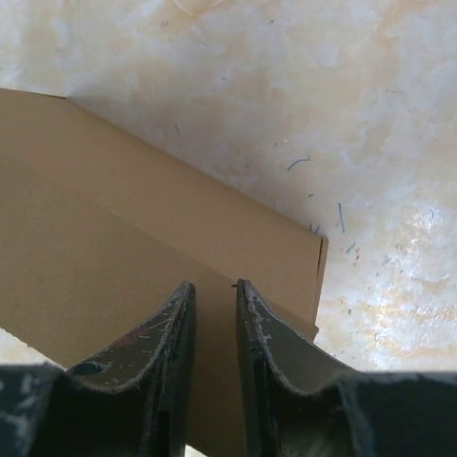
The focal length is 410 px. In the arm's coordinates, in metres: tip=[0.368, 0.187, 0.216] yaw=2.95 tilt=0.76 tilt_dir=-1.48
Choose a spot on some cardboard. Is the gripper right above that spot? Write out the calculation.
Cardboard: at (49, 218)
Where the gripper would land: (245, 257)
Error right in the picture ≈ -0.070 m
Error up in the picture ≈ 0.022 m
Picture right, in the arm's axes = (cos(yaw), sin(yaw)) = (cos(2.95), sin(2.95)) = (-0.982, 0.190)
Picture up, in the arm's axes = (-sin(yaw), cos(yaw)) = (-0.190, -0.982)
Move = error right × picture right + error up × picture up = -0.070 × (-0.982, 0.190) + 0.022 × (-0.190, -0.982) = (0.065, -0.035) m
New position = tip + move = (0.368, 0.187) + (0.065, -0.035) = (0.433, 0.152) m
Length of the move = √(0.065² + (-0.035)²) = 0.074 m
Lined up (within 0.02 m)? 0.074 ≥ 0.02, so no
